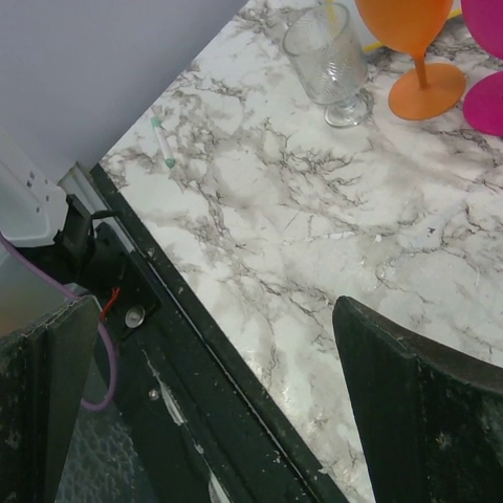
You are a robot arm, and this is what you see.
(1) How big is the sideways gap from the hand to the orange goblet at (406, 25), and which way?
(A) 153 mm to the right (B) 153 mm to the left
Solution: (A) 153 mm to the right
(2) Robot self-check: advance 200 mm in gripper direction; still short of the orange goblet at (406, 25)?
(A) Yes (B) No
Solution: (A) Yes
